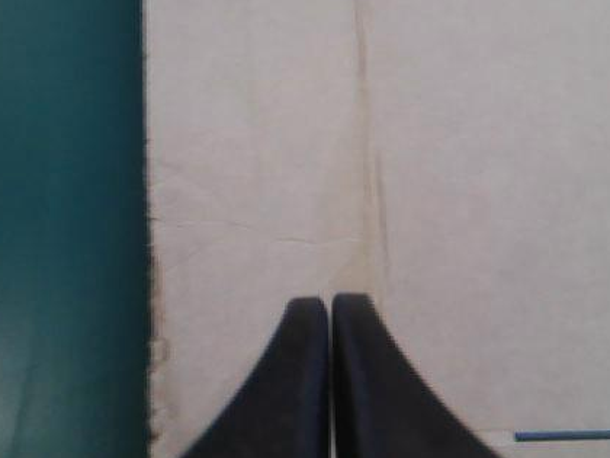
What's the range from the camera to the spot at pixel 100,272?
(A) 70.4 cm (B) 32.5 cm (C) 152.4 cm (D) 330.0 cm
B
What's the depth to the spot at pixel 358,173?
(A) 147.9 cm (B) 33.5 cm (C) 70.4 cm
B
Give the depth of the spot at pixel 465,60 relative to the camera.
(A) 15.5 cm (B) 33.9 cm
B
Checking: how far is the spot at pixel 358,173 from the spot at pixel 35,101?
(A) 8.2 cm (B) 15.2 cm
B
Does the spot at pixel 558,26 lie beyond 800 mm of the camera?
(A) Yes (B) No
B
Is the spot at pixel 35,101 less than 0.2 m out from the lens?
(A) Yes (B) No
B
